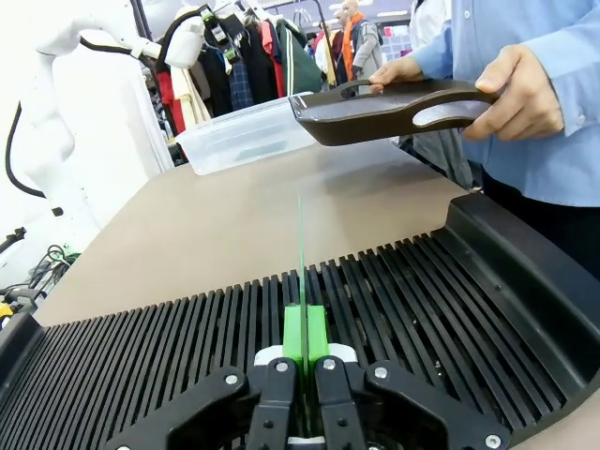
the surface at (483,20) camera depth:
305 mm
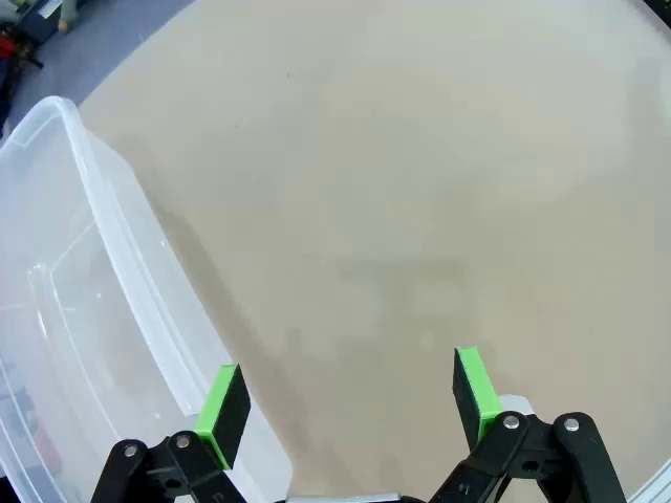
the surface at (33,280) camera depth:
304 mm
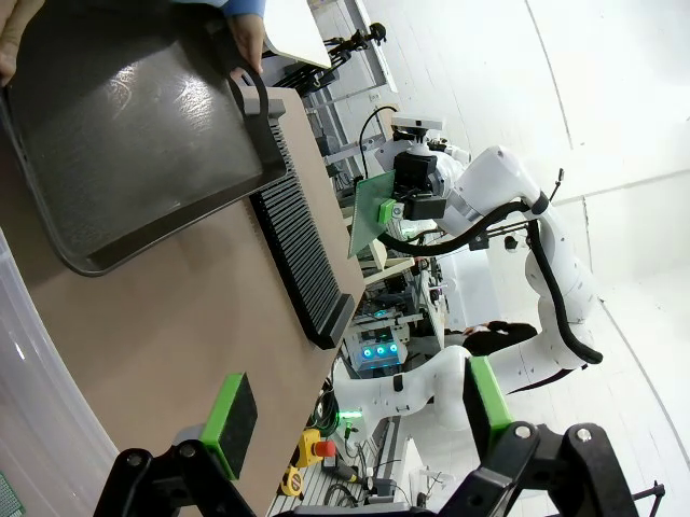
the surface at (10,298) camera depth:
176 mm
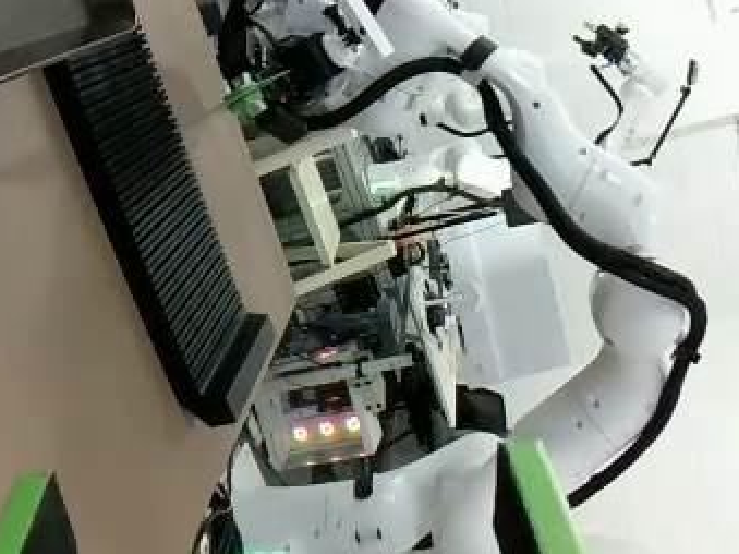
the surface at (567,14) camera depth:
4109 mm
